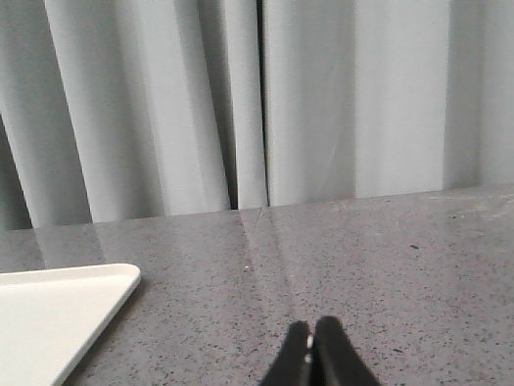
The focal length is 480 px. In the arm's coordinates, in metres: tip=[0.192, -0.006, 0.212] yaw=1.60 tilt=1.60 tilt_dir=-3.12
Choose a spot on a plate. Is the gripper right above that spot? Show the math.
Plate: pixel (49, 313)
Where the gripper would land: below the image
Offset right in the image ~ -0.235 m
Offset up in the image ~ 0.251 m
Image right, in the arm's axes = (cos(yaw), sin(yaw)) = (cos(1.60), sin(1.60)) = (-0.029, 1.000)
Image up, in the arm's axes = (-sin(yaw), cos(yaw)) = (-1.000, -0.029)
Move = offset right * image right + offset up * image up = -0.235 * (-0.029, 1.000) + 0.251 * (-1.000, -0.029) = (-0.244, -0.242) m
Goal = tip + move = (0.192, -0.006) + (-0.244, -0.242) = (-0.052, -0.248) m
Length of the move = sqrt((-0.244)**2 + (-0.242)**2) = 0.344 m
Lined up (within 0.02 m)? 0.344 >= 0.02, so no
